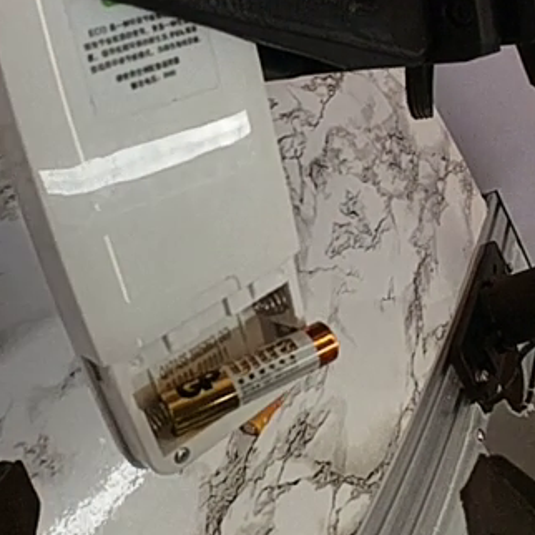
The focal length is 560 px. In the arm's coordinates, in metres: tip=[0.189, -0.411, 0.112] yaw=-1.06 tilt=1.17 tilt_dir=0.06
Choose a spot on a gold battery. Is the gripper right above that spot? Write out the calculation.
Gold battery: pixel (195, 402)
Where the gripper would land: (23, 493)
Gap right in the image ≈ 0.000 m
Gap up in the image ≈ 0.021 m
Image right, in the arm's axes = (cos(yaw), sin(yaw)) = (cos(-1.06), sin(-1.06)) = (0.489, -0.872)
Image up, in the arm's axes = (-sin(yaw), cos(yaw)) = (0.872, 0.489)
Move = gap right × image right + gap up × image up = 0.000 × (0.489, -0.872) + 0.021 × (0.872, 0.489) = (0.018, 0.010) m
Goal = tip + move = (0.189, -0.411) + (0.018, 0.010) = (0.207, -0.401) m
Length of the move = √(0.018² + 0.010²) = 0.021 m
Lined up (within 0.02 m)? 0.021 ≥ 0.02, so no
